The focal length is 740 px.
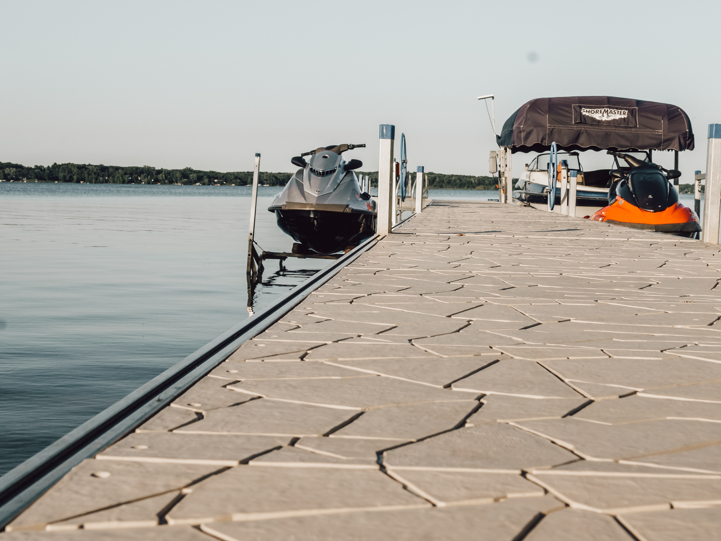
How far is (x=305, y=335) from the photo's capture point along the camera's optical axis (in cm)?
362

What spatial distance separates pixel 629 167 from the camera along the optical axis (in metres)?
16.1

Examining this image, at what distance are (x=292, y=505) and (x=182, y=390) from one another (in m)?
1.04

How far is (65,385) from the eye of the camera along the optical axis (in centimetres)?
653

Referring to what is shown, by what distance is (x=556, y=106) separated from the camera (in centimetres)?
1777

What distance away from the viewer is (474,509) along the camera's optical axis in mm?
1671

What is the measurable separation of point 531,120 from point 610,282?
41.8 feet

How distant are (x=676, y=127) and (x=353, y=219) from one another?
28.4 ft

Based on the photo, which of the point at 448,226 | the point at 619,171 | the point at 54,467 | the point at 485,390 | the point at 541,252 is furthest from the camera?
the point at 619,171

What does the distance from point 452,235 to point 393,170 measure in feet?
4.22

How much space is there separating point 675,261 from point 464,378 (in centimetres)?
547

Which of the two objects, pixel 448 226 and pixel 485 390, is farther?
pixel 448 226

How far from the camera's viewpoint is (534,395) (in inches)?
103

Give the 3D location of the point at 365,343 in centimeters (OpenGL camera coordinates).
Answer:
(2, -34, -345)

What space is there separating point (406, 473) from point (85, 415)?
4.43 m

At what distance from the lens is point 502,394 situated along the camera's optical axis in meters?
2.63

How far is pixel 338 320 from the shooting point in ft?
13.2

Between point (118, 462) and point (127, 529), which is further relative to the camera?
point (118, 462)

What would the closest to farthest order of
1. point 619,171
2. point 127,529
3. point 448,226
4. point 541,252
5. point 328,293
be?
1. point 127,529
2. point 328,293
3. point 541,252
4. point 448,226
5. point 619,171

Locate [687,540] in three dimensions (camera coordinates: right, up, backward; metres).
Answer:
(0.68, -0.56, -1.51)

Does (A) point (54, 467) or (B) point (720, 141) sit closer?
(A) point (54, 467)

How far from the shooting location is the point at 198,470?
189 cm

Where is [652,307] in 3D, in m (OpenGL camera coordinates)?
(1.84, -0.23, -4.61)
